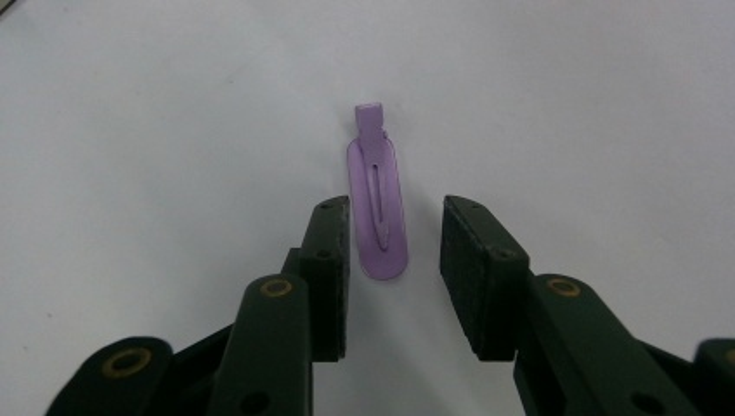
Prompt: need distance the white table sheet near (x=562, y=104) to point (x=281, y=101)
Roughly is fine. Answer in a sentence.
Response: The segment joining the white table sheet near (x=562, y=104) and point (x=281, y=101) has a length of 9 centimetres.

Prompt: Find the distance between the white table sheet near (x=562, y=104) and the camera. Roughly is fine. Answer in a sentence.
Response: The white table sheet near (x=562, y=104) lies at roughly 12 centimetres from the camera.

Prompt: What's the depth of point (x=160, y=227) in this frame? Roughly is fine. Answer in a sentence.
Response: Point (x=160, y=227) sits 12 centimetres from the camera.

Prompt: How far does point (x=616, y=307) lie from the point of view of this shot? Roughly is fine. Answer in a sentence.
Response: Point (x=616, y=307) lies at roughly 12 centimetres from the camera.

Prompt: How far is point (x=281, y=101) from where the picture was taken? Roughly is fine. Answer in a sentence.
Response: The distance between the lens and point (x=281, y=101) is 12 centimetres.

